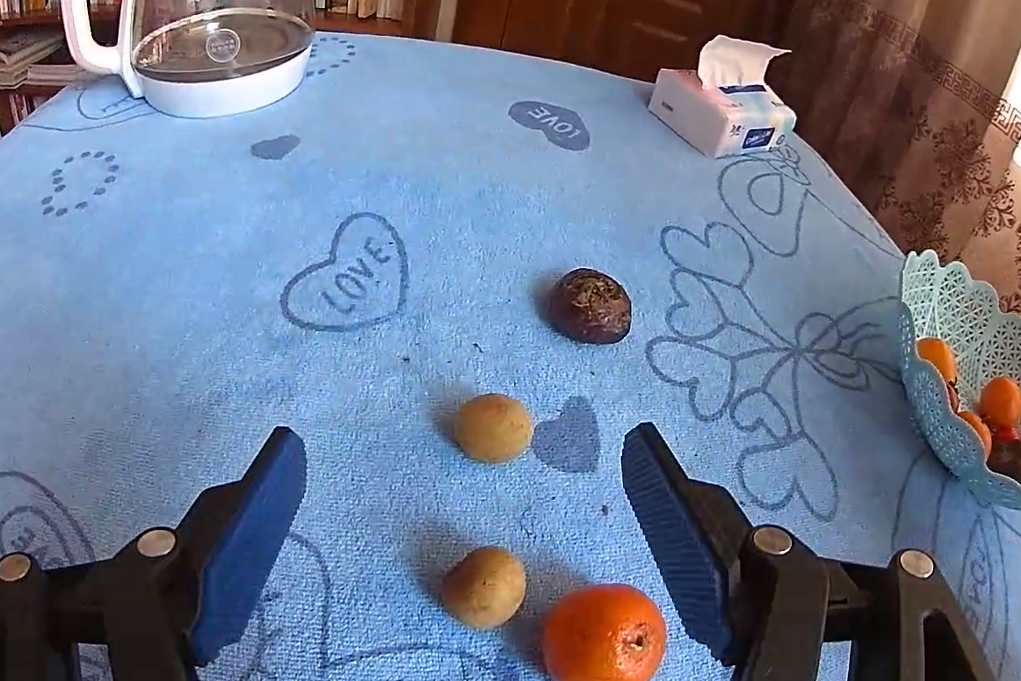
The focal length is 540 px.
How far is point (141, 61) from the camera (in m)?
0.321
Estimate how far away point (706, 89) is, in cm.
42.3
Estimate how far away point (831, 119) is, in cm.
83.0
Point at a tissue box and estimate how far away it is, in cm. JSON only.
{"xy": [720, 121], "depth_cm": 40.9}
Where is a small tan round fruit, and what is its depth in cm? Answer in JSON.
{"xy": [486, 585], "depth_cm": 14.4}
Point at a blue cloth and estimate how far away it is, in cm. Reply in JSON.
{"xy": [134, 292], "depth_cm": 22.3}
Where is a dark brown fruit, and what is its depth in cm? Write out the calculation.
Pixel: (589, 307)
Edge pixels: (548, 306), (630, 306)
Apparent size = 630 - 548 = 82 px
True size ≈ 3.9 cm
Depth = focal length · true size / apparent size = 540 · 3.9 / 82 = 25.7 cm
